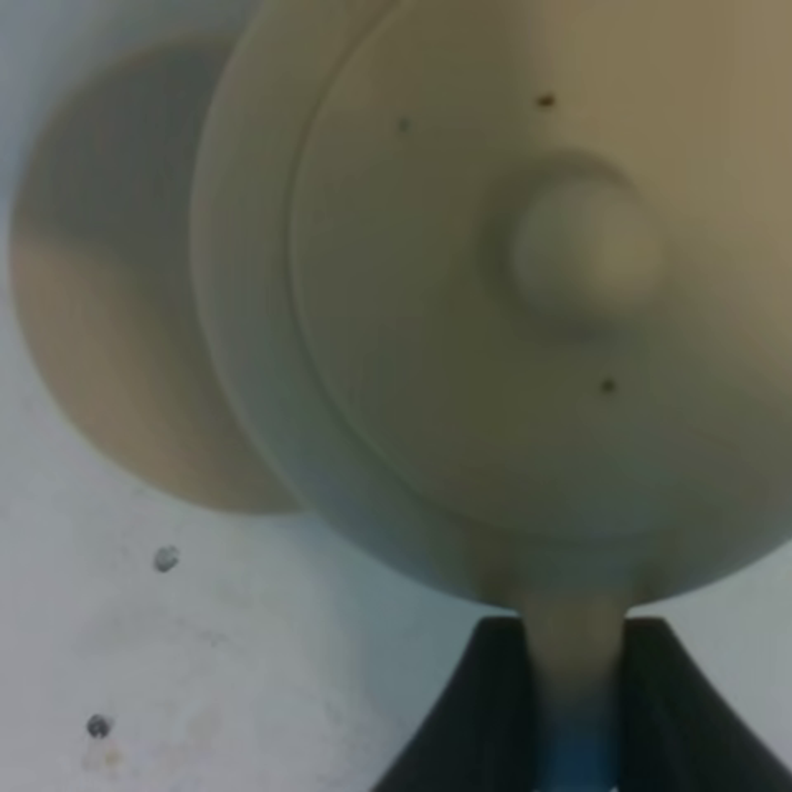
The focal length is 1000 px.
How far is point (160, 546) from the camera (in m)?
0.260
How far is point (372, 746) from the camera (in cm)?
26.6
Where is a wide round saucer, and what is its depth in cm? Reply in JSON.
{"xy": [116, 330], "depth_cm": 24.3}
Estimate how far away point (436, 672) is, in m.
0.257
